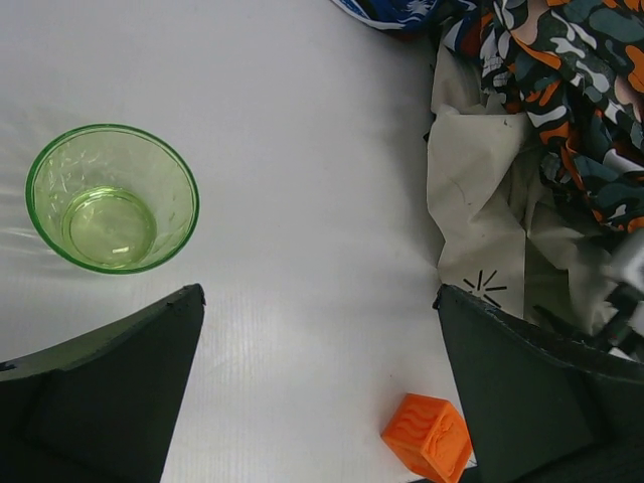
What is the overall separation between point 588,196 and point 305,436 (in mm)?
309

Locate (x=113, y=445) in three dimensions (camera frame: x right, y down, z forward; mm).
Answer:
(-47, 44, 87)

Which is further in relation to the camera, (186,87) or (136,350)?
(186,87)

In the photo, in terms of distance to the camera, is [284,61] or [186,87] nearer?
[186,87]

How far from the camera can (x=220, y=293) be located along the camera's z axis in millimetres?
315

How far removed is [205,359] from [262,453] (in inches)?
3.47

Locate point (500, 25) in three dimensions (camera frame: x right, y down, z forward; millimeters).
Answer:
(157, -198, 349)

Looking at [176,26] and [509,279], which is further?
[509,279]

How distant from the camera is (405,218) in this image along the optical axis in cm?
43.4

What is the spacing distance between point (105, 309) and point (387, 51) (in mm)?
406

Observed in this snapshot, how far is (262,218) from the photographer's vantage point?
1.131ft

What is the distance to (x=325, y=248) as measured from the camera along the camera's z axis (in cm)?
37.4

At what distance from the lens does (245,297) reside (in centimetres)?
32.5

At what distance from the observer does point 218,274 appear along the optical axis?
0.317 m

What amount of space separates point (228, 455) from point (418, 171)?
0.345 meters

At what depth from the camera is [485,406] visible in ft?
0.346

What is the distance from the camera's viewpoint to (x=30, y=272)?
9.91 inches

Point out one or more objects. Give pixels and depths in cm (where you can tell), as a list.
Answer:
- green glass cup (111, 196)
- orange block (428, 435): 33.9 cm
